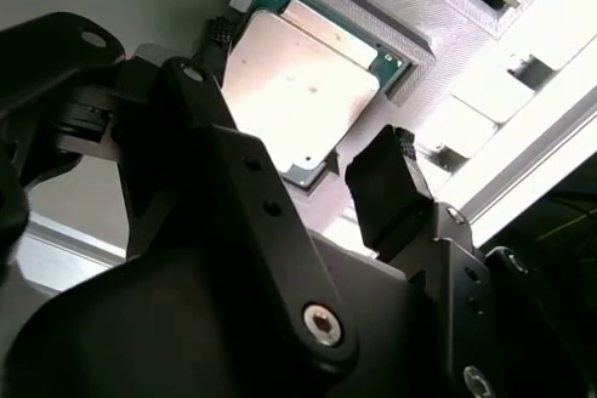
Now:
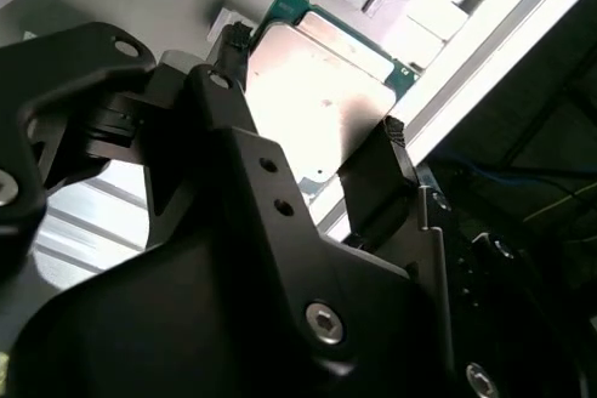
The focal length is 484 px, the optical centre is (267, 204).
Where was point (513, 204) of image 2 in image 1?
[527, 223]
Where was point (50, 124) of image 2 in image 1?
on the gripper
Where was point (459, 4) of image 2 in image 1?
[518, 72]
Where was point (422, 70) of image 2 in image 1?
[465, 159]
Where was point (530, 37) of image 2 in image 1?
out of view
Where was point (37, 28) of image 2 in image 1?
out of view
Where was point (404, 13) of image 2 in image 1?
[444, 90]
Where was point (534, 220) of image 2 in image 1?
[548, 239]
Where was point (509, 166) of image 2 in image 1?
hidden
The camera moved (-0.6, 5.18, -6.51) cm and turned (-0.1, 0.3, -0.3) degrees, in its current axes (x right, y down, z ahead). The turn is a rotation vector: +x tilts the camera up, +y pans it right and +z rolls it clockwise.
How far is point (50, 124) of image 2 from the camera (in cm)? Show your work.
Match in image 1: it moves with the camera, so can't triangulate
Estimated depth ~ 9.0 cm
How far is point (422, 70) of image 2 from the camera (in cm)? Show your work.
Match in image 1: (465, 159)
Lens distortion: small
Without the rotation = (465, 159) rotated by (0.1, -0.3, 0.3) degrees = (462, 159)
Shift in y = 159 - 70 = 89 px
Pixels from centre = 159 - 204 = -45 px
Depth = (focal length * move down - pixels from centre * move ahead) / shift = (484 * 5.18 - (-45) * (-6.51)) / 89 = (2507.12 - 292.95) / 89 = 2214.17 / 89 = 24.9 cm
